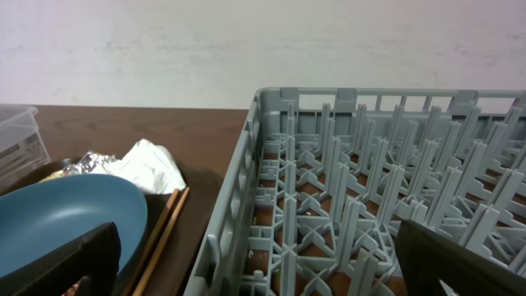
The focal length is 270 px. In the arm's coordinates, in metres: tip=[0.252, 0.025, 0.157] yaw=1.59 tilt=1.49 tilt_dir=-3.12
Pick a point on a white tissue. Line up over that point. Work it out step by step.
White tissue: pixel (146, 167)
Spot straight below the gripper: below the picture
Gap right in the picture ≈ -0.169 m
Gap up in the picture ≈ 0.248 m
Picture right, in the arm's axes = (cos(yaw), sin(yaw)) = (cos(1.59), sin(1.59)) = (-0.019, 1.000)
Picture up, in the arm's axes = (-sin(yaw), cos(yaw)) = (-1.000, -0.019)
Move = gap right · picture right + gap up · picture up = -0.169 · (-0.019, 1.000) + 0.248 · (-1.000, -0.019) = (-0.245, -0.174) m
Target = tip + move = (0.252, 0.025) + (-0.245, -0.174) = (0.007, -0.149) m
Distance to move = √((-0.245)² + (-0.174)²) = 0.301 m
Lined up before moving (within 0.02 m)? 0.301 ≥ 0.02, so no
